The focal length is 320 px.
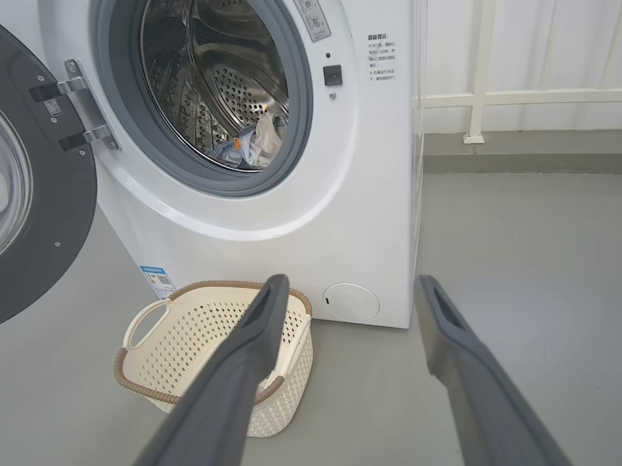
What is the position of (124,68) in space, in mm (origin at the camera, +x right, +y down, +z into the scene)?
(-264, -233, 465)

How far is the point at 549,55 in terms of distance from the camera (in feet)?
2.362

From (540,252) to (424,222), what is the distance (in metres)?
0.262

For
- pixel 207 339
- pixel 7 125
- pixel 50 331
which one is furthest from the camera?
pixel 50 331

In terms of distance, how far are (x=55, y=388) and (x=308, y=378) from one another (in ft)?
1.592

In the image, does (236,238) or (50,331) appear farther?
(50,331)

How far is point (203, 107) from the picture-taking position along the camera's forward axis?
727 mm

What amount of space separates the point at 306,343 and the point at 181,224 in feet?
0.959

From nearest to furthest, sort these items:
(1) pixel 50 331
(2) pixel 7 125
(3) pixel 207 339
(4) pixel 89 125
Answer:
(2) pixel 7 125 → (4) pixel 89 125 → (3) pixel 207 339 → (1) pixel 50 331

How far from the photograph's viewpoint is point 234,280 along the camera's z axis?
609 mm

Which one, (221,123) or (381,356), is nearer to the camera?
(381,356)

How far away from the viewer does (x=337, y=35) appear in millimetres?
334

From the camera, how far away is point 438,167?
89.6 centimetres

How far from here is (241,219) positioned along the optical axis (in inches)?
21.04

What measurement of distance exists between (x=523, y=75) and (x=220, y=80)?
0.767 meters

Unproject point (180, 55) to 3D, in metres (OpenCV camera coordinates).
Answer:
(-0.263, -0.359, 0.657)

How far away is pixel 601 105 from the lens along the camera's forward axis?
78.0 cm

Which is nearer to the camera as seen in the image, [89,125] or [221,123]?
[89,125]

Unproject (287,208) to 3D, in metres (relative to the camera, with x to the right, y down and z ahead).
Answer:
(-0.034, -0.038, 0.490)

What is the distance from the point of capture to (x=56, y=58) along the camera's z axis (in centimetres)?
45.5

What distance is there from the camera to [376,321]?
0.554 meters

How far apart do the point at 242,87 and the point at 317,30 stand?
1.375 feet

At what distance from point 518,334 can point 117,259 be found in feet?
3.300
